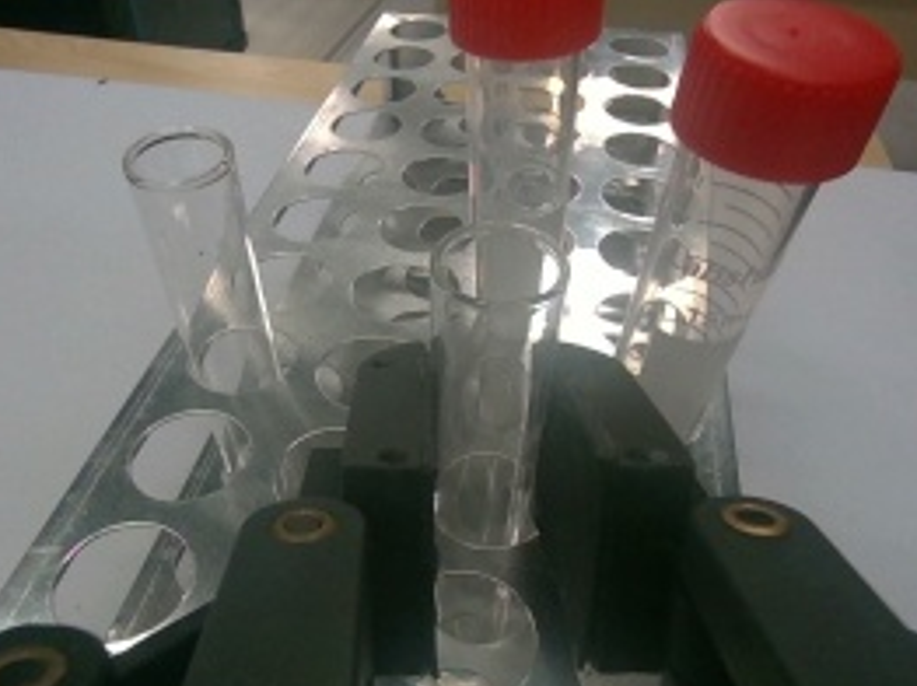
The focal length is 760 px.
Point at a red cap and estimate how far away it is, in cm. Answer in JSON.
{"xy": [789, 78], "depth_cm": 7.3}
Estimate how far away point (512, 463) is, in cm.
9.0
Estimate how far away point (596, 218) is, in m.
0.169
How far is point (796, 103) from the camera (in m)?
0.074
